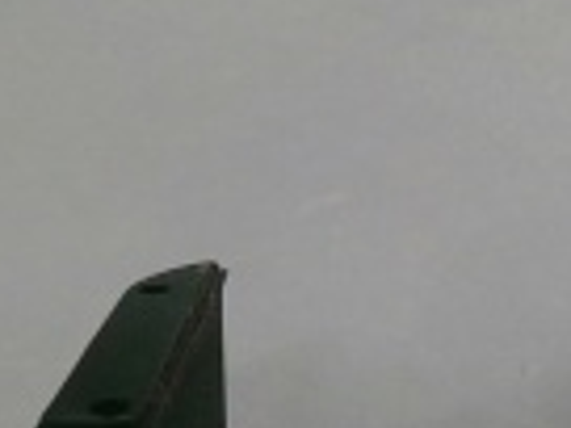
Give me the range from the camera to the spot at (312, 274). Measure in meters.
About 0.155 m.
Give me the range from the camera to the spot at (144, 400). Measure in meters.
About 0.074 m.
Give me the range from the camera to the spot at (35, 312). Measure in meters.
About 0.155 m.
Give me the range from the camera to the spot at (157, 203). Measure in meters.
About 0.171 m.
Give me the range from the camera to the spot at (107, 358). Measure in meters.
About 0.081 m.
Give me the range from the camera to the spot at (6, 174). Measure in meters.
About 0.181 m.
